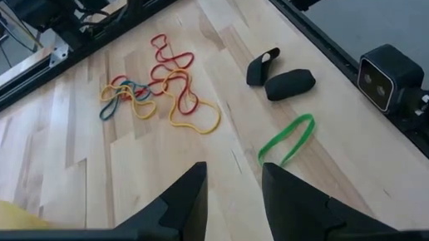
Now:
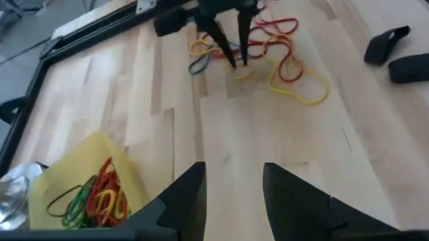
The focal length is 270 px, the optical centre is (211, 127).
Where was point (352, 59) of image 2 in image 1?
[238, 84]
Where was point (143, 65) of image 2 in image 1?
[58, 118]
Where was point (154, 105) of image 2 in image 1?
[68, 158]
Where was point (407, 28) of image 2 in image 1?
[277, 50]
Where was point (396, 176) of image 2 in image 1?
hidden
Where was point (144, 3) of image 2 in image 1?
[56, 56]
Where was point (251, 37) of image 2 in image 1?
[154, 76]
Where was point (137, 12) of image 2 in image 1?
[50, 66]
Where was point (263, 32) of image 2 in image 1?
[164, 69]
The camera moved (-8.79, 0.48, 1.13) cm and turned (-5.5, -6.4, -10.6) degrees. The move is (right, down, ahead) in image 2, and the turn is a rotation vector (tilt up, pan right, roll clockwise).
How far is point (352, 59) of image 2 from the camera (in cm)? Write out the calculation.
Match in image 1: (238, 84)
Lens distortion: small
Without the rotation = (238, 84) rotated by (5.5, 6.4, 10.6) degrees = (280, 65)
Disparity in x = 280 - 352 = -72 px
Pixels from centre = 280 - 211 = 69 px
Depth = (focal length × move right - pixels from centre × move ahead) / disparity = (270 × (-8.79) - 69 × 1.13) / (-72) = (-2373.3 - 77.97) / (-72) = -2451.27 / (-72) = 34.0 cm
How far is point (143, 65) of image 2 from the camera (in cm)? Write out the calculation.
Match in image 1: (58, 118)
Lens distortion: small
Without the rotation = (58, 118) rotated by (5.5, 6.4, 10.6) degrees = (100, 69)
Disparity in x = 100 - 143 = -43 px
Pixels from centre = 100 - 211 = -111 px
Depth = (focal length × move right - pixels from centre × move ahead) / disparity = (270 × (-8.79) - (-111) × 1.13) / (-43) = (-2373.3 - (-125.43)) / (-43) = -2247.87 / (-43) = 52.3 cm
